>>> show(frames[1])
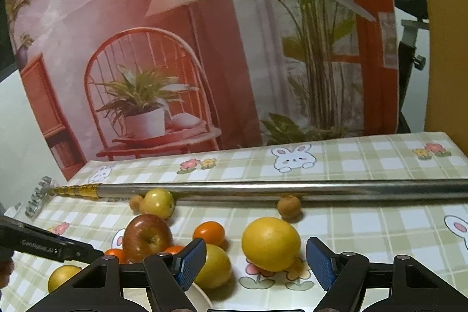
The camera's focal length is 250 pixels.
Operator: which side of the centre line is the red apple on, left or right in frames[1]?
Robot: left
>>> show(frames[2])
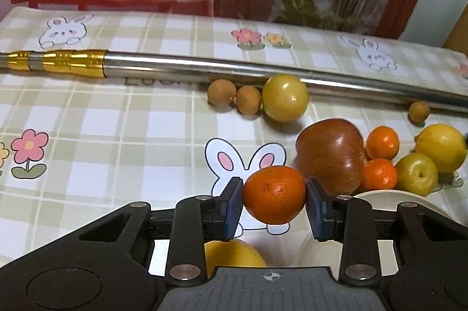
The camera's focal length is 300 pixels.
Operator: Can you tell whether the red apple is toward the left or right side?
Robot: right
